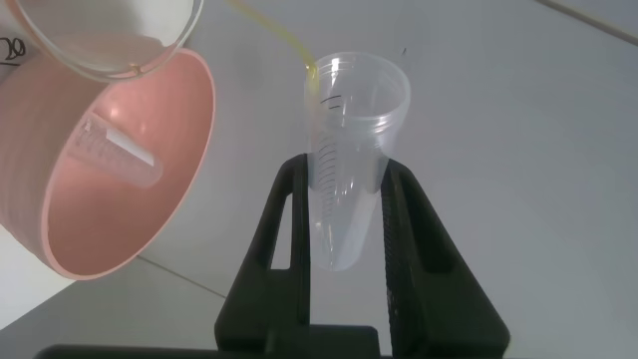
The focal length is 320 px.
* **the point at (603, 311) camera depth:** 33.4 centimetres
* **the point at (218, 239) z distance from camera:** 36.7 centimetres
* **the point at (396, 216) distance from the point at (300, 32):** 25.1 centimetres
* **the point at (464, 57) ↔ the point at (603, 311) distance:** 30.2 centimetres
